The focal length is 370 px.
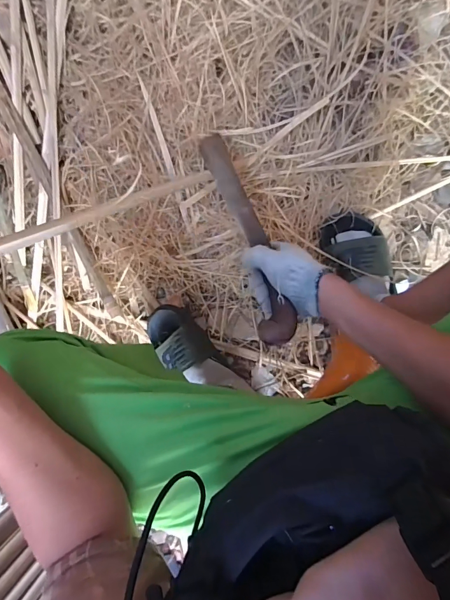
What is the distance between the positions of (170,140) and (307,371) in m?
0.532

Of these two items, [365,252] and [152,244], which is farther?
[152,244]

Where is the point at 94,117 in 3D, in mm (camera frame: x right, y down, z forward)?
(-262, -365, 757)

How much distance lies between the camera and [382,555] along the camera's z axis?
0.224 m

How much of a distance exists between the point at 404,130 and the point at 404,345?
1.537ft

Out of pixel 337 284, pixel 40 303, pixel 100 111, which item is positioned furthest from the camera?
pixel 40 303

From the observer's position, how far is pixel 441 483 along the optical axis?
224 mm

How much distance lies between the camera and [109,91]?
741mm

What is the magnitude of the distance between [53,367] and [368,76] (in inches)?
26.53

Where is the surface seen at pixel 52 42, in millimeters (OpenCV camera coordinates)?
(-331, -492, 726)

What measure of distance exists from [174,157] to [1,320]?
491 millimetres

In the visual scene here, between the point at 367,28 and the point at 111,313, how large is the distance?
69.3 centimetres

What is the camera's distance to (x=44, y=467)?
347 millimetres

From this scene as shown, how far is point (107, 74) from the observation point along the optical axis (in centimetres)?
71.5

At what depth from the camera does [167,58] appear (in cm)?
69.5

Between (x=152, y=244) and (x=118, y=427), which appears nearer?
(x=118, y=427)

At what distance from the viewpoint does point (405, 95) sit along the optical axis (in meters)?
0.652

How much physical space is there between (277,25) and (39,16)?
463 millimetres

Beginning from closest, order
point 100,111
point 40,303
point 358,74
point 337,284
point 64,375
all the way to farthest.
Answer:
1. point 64,375
2. point 337,284
3. point 358,74
4. point 100,111
5. point 40,303

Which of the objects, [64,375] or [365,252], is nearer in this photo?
[64,375]

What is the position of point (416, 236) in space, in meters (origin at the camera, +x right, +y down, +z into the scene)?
(0.365, -0.120, 0.725)

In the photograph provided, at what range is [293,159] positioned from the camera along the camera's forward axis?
0.710 metres

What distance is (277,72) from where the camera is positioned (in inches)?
27.60
